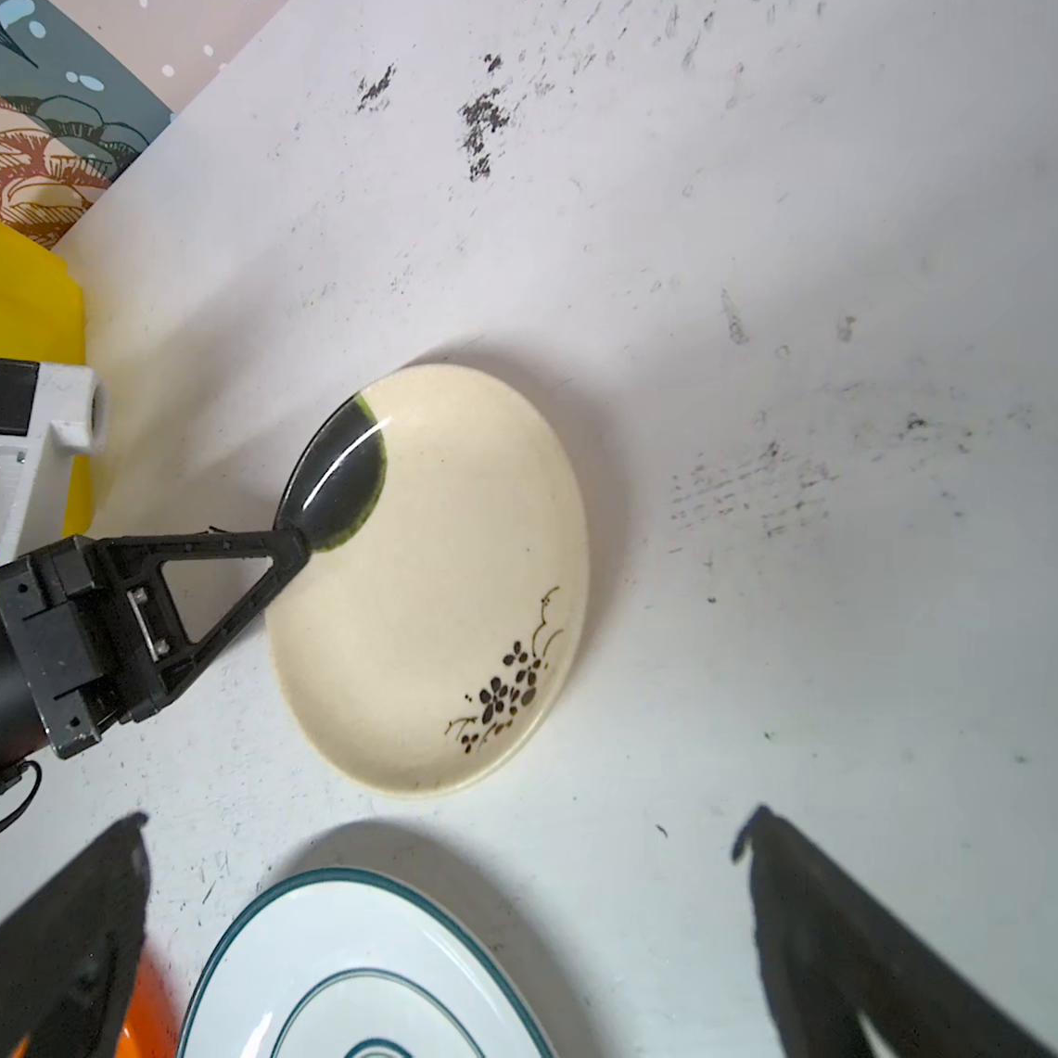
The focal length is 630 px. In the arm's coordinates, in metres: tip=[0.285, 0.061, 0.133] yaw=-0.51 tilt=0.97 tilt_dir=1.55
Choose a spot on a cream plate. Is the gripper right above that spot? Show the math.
Cream plate: at (431, 600)
Where the gripper would land: (671, 791)
Error right in the picture: about -0.085 m
Error up in the picture: about 0.062 m
Picture right, in the arm's axes = (cos(yaw), sin(yaw)) = (cos(-0.51), sin(-0.51)) = (0.873, -0.488)
Picture up, in the arm's axes = (-sin(yaw), cos(yaw)) = (0.488, 0.873)
Move = error right * picture right + error up * picture up = -0.085 * (0.873, -0.488) + 0.062 * (0.488, 0.873) = (-0.044, 0.096) m
Goal = tip + move = (0.285, 0.061) + (-0.044, 0.096) = (0.241, 0.157) m
Distance to move = sqrt((-0.044)^2 + 0.096^2) = 0.106 m
Lined up (within 0.02 m)? 0.106 >= 0.02, so no
